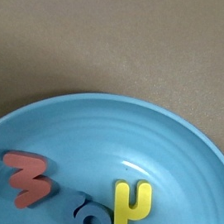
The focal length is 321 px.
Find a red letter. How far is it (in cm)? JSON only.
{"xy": [28, 179], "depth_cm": 19.2}
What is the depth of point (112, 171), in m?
0.203
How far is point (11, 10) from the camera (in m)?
0.184
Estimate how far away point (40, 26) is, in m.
0.187
